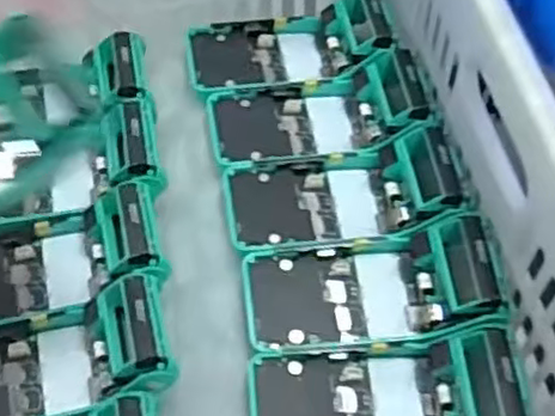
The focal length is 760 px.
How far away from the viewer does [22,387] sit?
50.9 cm

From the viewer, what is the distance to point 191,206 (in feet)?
1.927

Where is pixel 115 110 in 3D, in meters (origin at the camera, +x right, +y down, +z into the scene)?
(-0.126, -0.076, 0.592)

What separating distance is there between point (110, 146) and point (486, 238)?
0.943 feet

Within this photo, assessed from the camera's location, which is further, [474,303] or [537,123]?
[474,303]

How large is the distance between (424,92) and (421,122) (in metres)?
0.028

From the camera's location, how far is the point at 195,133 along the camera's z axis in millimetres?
617

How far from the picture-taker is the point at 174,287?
558mm

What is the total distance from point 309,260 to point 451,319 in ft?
0.346

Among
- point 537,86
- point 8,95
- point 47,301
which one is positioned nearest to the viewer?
point 8,95

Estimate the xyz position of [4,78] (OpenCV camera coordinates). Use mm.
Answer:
(-140, -67, 389)

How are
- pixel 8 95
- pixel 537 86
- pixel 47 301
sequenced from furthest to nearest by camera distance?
pixel 47 301 > pixel 537 86 > pixel 8 95

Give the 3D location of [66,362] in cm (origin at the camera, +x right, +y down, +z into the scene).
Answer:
(-14.5, 10.7, 52.3)

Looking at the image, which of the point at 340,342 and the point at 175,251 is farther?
the point at 175,251

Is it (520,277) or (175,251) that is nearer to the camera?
(520,277)

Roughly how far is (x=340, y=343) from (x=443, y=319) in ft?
0.230

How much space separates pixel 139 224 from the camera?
53.1 cm

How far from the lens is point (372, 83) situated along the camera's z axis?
602 millimetres

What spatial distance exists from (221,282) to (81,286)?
4.34 inches

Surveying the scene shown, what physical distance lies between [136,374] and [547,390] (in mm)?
259

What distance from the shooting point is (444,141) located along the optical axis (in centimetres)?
55.4

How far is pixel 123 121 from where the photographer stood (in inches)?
22.82

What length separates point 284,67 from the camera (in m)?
0.645
